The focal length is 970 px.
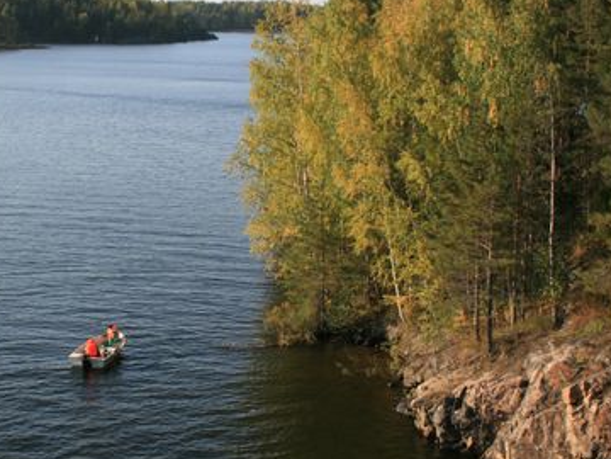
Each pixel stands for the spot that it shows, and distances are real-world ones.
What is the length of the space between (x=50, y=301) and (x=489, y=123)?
1194 inches

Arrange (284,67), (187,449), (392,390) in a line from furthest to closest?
1. (284,67)
2. (392,390)
3. (187,449)

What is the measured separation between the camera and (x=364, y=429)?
4541cm

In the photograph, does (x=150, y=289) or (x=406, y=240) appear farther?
(x=150, y=289)

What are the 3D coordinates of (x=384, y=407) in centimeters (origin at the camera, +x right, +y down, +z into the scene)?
(380, 862, 4789)

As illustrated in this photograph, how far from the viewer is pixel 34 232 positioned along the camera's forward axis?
251 feet

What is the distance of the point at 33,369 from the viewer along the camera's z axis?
49.5 meters

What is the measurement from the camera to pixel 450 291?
4691 centimetres

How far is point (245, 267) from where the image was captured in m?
70.0

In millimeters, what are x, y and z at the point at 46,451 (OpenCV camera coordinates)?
(-11045, 9474, 40862)

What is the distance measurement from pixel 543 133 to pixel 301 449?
1763 cm

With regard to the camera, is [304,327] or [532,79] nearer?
[532,79]

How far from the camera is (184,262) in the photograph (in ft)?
231

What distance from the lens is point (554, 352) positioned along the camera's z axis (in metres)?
41.5

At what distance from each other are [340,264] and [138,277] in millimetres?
17495

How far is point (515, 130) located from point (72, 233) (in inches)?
1704

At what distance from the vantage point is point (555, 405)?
131 ft

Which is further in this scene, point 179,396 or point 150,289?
point 150,289

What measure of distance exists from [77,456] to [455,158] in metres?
21.1

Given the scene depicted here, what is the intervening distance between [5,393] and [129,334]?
10704 millimetres

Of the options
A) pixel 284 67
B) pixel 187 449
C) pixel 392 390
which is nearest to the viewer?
pixel 187 449

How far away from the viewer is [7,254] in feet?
229

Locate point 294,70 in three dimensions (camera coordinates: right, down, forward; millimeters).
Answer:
(-700, -9772, 60055)
